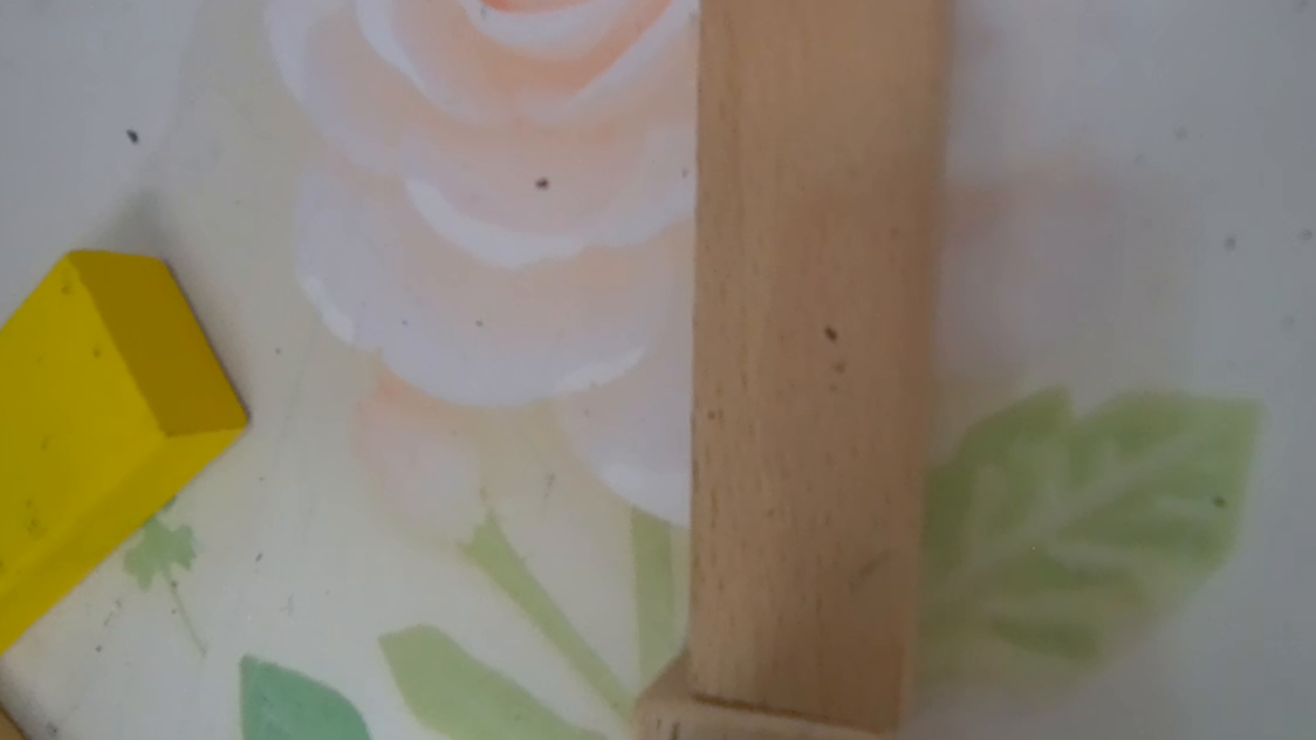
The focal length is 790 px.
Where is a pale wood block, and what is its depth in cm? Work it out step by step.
Pixel: (828, 14)
Opposite edges: (694, 323), (931, 331)
Size in the image = sqrt((931 - 694)**2 + (331 - 323)**2) = 237 px
Actual size ~ 2.5 cm
Distance = focal length * actual size / size in the image = 790 * 2.5 / 237 = 8.3 cm
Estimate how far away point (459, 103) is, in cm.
10.3
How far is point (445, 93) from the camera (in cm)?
10.4
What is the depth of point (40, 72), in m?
0.123
